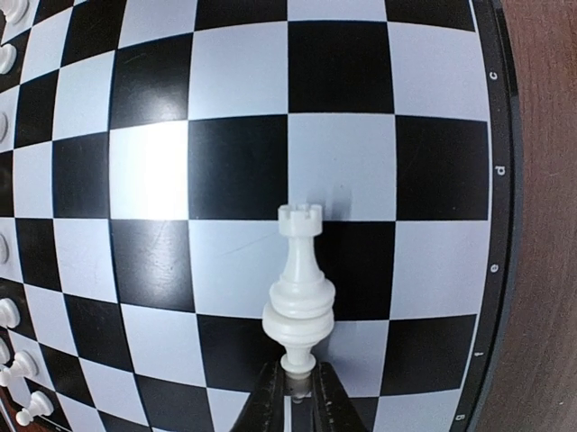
For my depth test, please say which of pixel <101, 124> and pixel <334, 399> is the farther object. Answer: pixel <101, 124>
Tell me the distance between the camera and pixel <293, 328>. Report lengths in centimetres. A rough figure will do. Answer: 7 centimetres
Based on this photo, what's the distance between pixel <264, 202> and pixel <334, 399>? Report lengths in centimetres. A rough figure will do. Answer: 6 centimetres
Estimate the distance between the camera and pixel <202, 113>. Report lengths in centimetres. A rough figure will do. Answer: 9 centimetres
